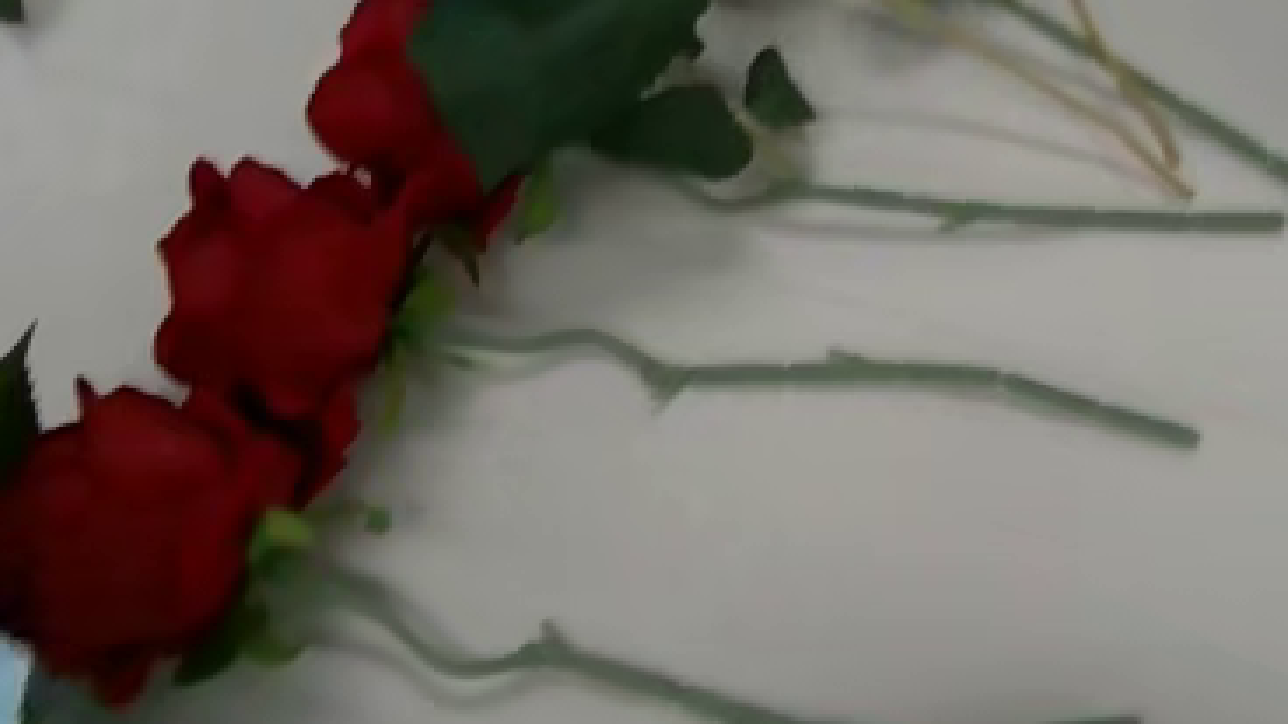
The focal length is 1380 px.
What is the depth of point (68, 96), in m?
0.455
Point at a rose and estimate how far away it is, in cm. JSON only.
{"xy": [117, 540], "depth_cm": 33.3}
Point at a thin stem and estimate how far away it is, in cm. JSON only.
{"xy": [362, 596], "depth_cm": 38.9}
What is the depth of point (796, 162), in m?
0.460
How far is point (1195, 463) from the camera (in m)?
0.422
